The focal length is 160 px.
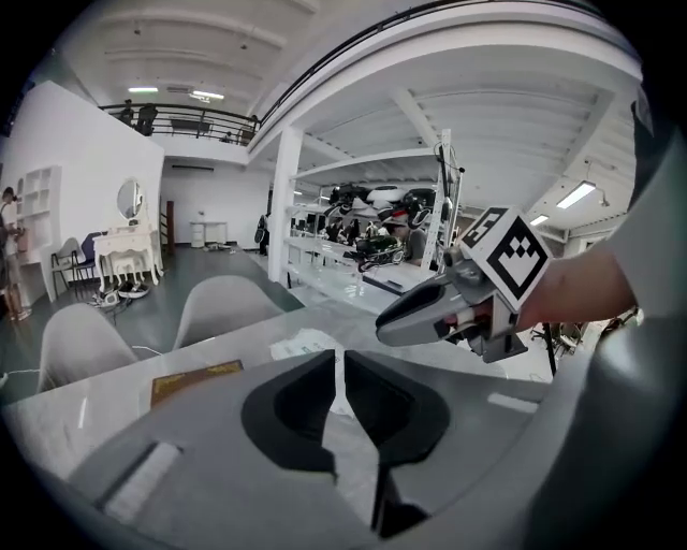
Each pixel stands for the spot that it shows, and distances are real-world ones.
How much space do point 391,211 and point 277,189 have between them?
75.17 inches

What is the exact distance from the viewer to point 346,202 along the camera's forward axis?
133.0 cm

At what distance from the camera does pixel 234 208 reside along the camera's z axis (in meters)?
4.662

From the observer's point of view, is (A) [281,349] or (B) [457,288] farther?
(A) [281,349]

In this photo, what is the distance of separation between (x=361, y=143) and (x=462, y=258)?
141.88 inches

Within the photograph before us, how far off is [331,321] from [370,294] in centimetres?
138.9

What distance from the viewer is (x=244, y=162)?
352.6cm

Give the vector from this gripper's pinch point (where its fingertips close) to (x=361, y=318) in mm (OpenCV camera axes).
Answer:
(57, 109, 430)

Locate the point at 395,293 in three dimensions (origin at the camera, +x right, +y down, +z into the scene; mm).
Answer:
(649, 274, 1903)

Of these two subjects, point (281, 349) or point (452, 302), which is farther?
point (281, 349)

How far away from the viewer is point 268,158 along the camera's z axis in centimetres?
340.9

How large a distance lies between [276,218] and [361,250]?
1.603 metres

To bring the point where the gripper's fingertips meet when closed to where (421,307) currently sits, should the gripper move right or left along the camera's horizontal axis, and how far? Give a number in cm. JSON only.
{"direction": "right", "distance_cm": 7.5}

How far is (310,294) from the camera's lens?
2.502 meters

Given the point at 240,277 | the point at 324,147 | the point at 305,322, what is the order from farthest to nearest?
the point at 324,147 > the point at 240,277 > the point at 305,322

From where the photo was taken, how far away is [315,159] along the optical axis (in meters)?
3.796

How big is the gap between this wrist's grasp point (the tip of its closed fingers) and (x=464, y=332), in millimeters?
142

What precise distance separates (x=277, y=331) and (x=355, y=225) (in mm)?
1942

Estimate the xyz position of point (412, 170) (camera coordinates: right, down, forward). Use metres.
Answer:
(0.602, -0.863, 1.189)

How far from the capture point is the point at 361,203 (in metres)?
1.194

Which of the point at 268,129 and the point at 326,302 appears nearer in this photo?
the point at 326,302

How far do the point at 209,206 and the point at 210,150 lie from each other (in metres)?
1.850

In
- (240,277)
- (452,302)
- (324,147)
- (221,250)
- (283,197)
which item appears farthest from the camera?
(221,250)

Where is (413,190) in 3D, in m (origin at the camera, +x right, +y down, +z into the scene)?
(0.521, -0.586, 1.052)

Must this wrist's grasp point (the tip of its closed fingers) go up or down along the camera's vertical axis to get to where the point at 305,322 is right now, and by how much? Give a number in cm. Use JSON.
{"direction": "down", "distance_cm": 10.1}

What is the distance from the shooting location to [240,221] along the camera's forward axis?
16.277 feet

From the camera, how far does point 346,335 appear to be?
0.439m
